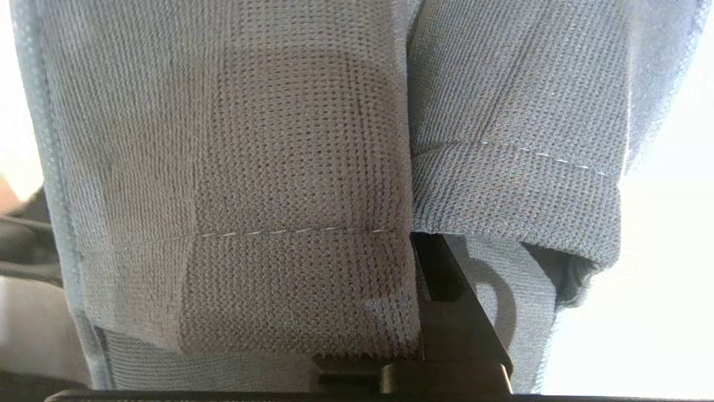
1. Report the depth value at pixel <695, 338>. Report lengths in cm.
Its depth is about 56.0 cm.
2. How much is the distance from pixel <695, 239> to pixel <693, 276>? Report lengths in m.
Approximately 0.061 m.
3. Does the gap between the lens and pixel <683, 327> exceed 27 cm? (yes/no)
yes
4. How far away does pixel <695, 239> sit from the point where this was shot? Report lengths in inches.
About 19.8 in.
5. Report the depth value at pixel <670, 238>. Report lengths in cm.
50.4 cm.
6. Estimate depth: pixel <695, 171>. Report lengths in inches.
18.5 in or so.
